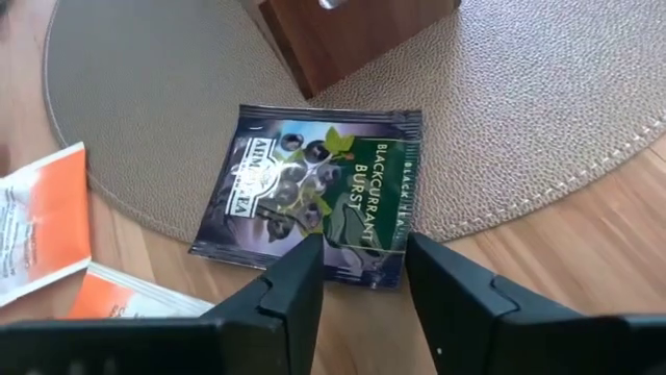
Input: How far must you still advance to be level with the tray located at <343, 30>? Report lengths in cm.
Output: 3.7 centimeters
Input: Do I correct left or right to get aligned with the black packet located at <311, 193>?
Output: left
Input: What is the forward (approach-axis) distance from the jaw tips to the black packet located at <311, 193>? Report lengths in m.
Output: 0.014 meters
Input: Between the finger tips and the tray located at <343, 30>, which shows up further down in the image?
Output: the finger tips
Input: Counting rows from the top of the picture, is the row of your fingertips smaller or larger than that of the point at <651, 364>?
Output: smaller
